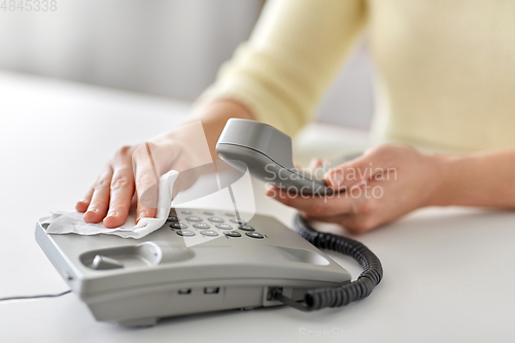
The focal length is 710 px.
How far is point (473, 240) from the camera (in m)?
0.601
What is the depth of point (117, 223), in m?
0.505
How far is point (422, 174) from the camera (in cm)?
64.0
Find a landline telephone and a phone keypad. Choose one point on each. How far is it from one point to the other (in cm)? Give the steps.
Landline telephone: at (220, 259), depth ≈ 45.5 cm
Phone keypad: at (207, 228), depth ≈ 51.0 cm
Offset across the image ≈ 2.0 cm
Depth offset = 51.0 − 45.5 = 5.5 cm
Total distance = √(offset across the image² + depth offset²) = √(2.0² + 5.5²) = 5.9 cm
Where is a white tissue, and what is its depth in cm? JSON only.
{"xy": [130, 224], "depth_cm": 50.9}
